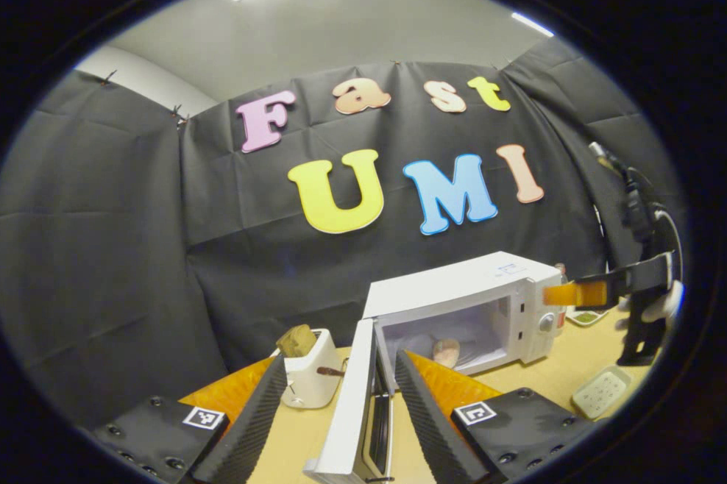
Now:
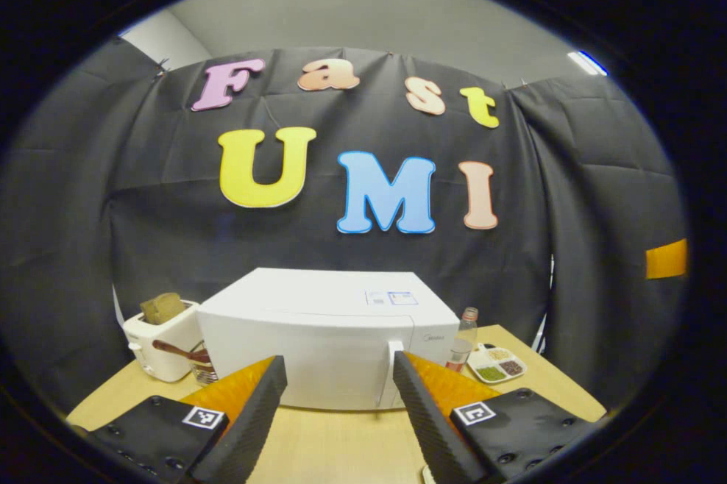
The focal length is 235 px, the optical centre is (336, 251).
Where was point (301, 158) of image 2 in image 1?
[373, 178]
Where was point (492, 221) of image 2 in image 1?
[539, 192]
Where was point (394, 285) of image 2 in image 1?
[497, 262]
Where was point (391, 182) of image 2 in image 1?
[451, 181]
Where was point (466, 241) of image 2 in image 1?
[525, 215]
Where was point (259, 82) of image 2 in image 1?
[298, 113]
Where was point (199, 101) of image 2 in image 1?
[247, 142]
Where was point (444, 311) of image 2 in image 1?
[547, 268]
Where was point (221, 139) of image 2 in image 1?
[291, 175]
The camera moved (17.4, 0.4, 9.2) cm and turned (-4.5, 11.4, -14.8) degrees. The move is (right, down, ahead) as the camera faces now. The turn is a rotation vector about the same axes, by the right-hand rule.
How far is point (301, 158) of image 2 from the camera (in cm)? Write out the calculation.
Match in image 1: (373, 178)
Lens distortion: too large to triangulate
Depth by eye ≈ 74.3 cm
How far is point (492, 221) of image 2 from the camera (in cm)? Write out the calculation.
Match in image 1: (539, 192)
Lens distortion: too large to triangulate
Depth by eye ≈ 80.0 cm
